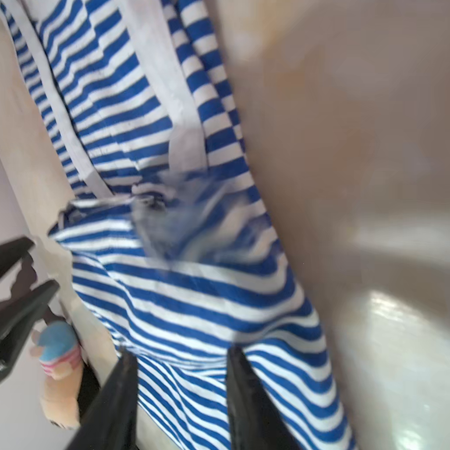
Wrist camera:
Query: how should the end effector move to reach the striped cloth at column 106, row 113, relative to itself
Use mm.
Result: Move 45 mm left, 55 mm up and 106 mm forward.
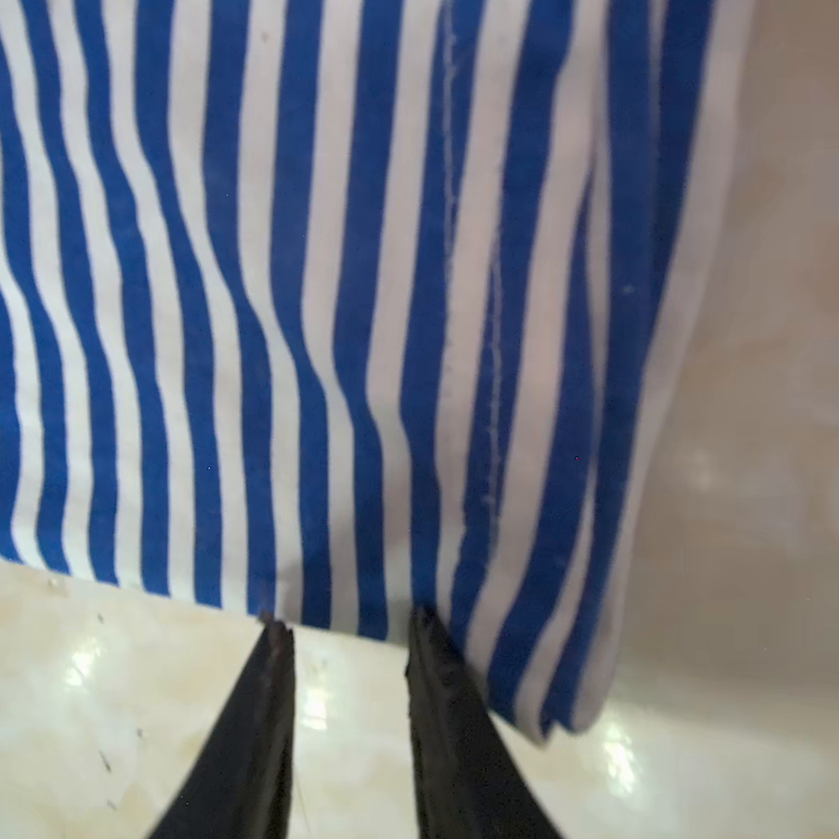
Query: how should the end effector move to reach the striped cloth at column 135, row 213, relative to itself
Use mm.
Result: Move 35 mm left, 67 mm up and 23 mm forward.
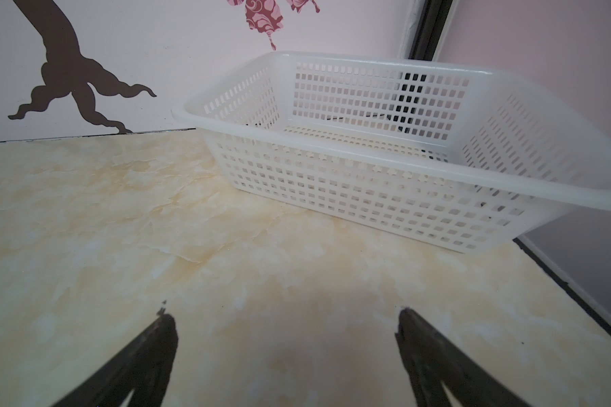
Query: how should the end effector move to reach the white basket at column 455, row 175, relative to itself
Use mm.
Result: Move 112 mm right, 31 mm up and 84 mm forward.
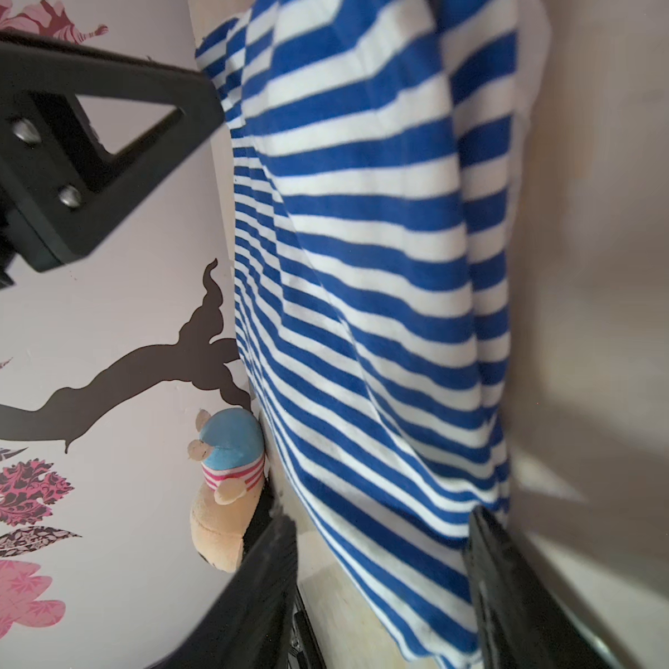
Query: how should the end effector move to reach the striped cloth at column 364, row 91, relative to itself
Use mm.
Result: Move 5 mm left, 93 mm up and 17 mm forward.
